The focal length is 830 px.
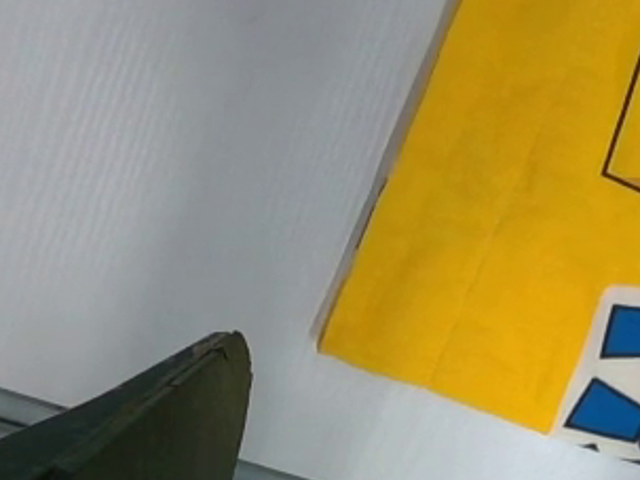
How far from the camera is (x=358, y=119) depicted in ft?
0.93

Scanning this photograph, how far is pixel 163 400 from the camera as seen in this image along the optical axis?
11.6 cm

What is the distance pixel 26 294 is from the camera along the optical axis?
31.3 cm

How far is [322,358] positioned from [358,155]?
0.08 meters

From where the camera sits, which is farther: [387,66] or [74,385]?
[74,385]

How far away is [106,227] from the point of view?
11.92 inches

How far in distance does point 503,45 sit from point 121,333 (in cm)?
17.1

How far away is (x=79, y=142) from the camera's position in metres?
0.29

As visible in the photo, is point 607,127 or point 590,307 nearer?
point 607,127

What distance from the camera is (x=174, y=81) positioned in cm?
28.5

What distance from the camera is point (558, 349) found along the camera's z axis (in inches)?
12.06

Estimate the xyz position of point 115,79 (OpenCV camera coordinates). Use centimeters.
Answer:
(-6.6, -5.3, 28.6)

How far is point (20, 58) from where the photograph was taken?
0.29 meters

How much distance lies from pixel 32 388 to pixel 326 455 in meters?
0.11

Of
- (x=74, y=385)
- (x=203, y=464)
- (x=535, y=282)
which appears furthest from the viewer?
(x=74, y=385)

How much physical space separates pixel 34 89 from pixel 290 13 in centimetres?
8.7

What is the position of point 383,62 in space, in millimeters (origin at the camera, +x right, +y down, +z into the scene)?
(22, -59, 278)

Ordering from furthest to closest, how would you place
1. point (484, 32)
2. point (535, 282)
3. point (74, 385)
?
1. point (74, 385)
2. point (535, 282)
3. point (484, 32)

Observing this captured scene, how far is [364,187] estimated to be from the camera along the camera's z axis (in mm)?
292

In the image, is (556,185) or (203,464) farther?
(556,185)

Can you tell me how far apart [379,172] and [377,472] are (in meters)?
0.12

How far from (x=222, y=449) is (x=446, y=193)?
0.17 metres

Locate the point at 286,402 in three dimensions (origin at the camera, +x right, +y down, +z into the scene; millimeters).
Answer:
(-12, 62, 320)
